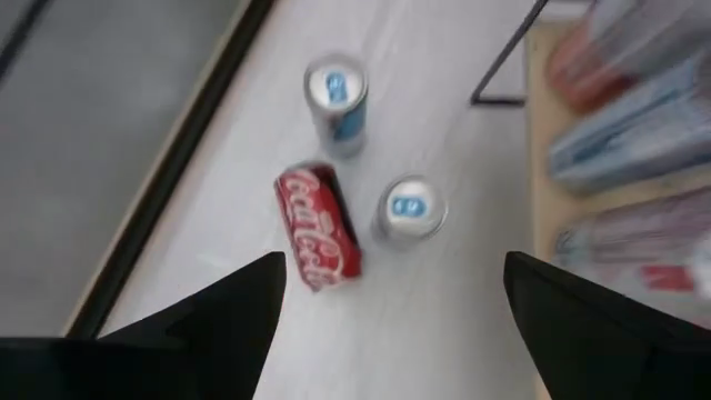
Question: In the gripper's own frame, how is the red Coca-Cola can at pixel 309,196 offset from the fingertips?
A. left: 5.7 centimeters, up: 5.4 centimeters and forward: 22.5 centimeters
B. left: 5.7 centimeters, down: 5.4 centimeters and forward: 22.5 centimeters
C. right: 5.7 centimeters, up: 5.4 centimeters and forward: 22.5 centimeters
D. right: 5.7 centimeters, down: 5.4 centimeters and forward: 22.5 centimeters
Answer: B

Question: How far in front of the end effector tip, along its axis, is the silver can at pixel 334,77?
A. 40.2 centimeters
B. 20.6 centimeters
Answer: B

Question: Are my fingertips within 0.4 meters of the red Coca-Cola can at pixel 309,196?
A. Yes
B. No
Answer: A

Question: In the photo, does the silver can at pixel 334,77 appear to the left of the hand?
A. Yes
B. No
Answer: A

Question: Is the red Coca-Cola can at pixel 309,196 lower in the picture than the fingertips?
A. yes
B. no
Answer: B

